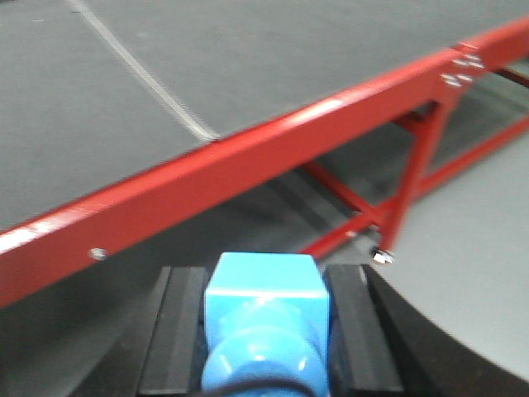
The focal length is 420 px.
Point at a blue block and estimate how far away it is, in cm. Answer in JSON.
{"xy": [265, 299], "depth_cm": 10.4}
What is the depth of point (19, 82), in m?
0.77
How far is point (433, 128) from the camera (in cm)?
84.2
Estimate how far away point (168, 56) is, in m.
0.83
